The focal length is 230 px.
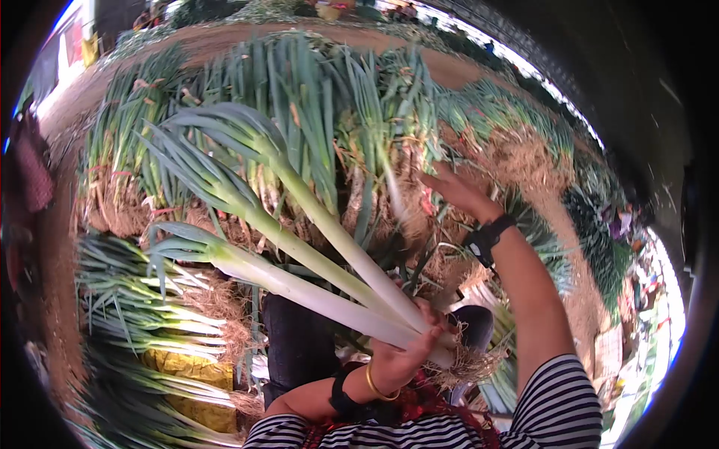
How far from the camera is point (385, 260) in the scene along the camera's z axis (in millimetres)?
786

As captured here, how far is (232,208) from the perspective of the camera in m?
0.264

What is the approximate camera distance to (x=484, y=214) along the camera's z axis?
319 millimetres

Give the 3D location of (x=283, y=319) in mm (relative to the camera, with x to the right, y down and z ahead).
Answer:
(-119, 180, 371)

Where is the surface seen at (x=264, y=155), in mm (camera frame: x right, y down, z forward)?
(-117, -86, 291)

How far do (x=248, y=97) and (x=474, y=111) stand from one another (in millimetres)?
1921

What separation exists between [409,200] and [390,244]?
0.558 feet

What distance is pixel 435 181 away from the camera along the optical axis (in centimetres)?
37.4

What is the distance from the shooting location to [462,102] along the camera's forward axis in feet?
6.307

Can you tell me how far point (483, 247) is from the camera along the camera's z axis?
333mm

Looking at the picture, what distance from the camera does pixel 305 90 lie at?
0.676 meters

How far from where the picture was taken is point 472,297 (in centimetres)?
73.9

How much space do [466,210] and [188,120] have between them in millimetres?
572

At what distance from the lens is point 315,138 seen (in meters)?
0.752

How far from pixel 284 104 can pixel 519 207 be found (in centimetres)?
175.5

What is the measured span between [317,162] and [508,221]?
63.1cm

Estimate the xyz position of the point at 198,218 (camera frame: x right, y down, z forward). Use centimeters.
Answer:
(-51.7, 0.0, 66.3)
